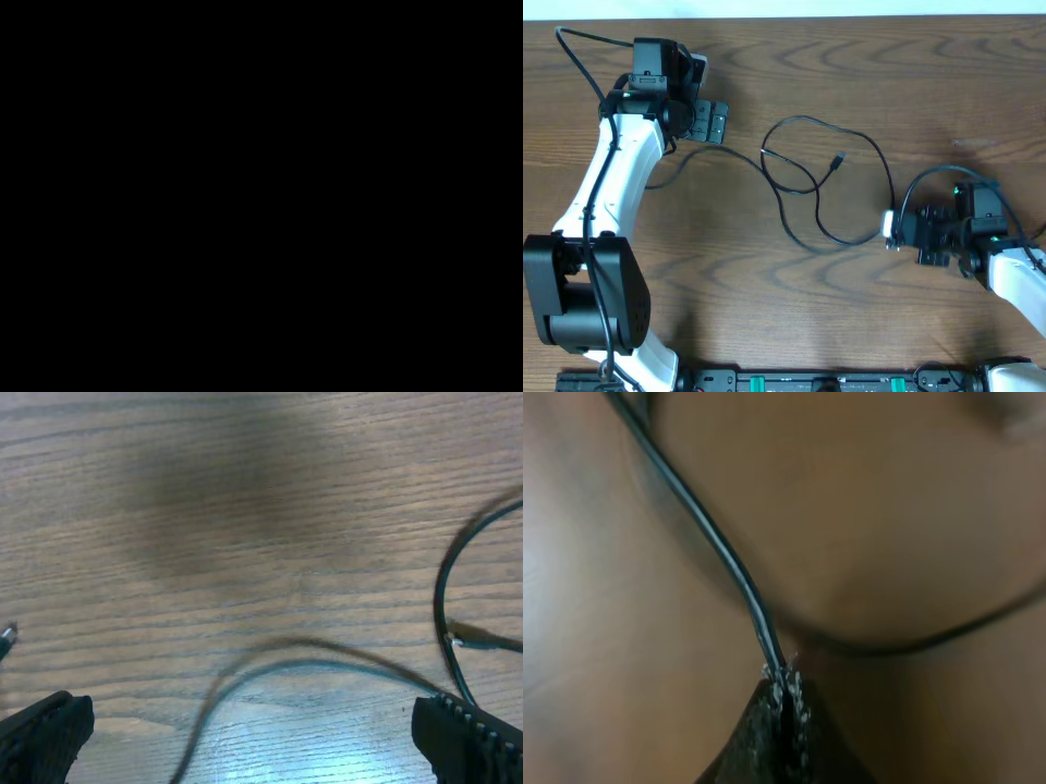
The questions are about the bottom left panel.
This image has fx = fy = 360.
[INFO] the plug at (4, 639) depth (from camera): 0.222 m.
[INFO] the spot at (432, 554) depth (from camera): 0.221 m.
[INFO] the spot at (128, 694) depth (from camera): 0.219 m.
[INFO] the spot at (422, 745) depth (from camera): 0.095 m.
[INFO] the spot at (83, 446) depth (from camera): 0.228 m.
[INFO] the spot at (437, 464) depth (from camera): 0.224 m.
